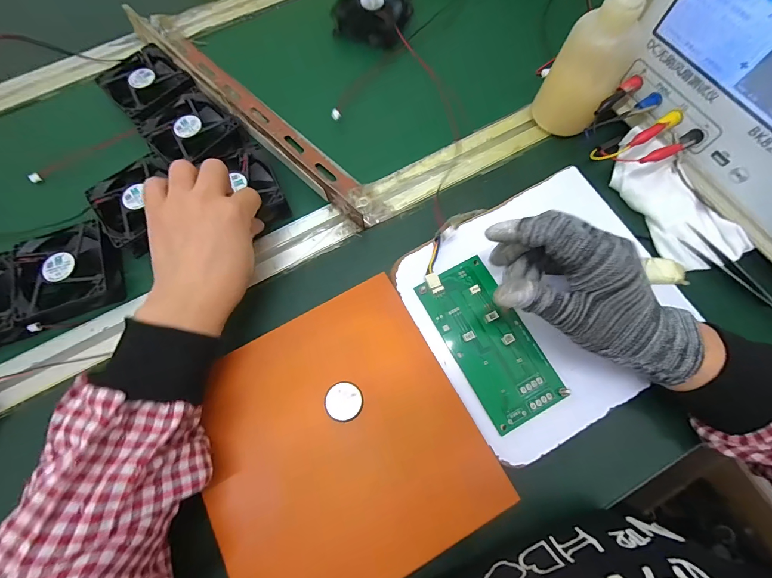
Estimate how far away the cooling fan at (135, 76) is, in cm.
38.8
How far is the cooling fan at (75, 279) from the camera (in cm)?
32.4
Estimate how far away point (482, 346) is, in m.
0.277
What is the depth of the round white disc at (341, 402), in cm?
26.9
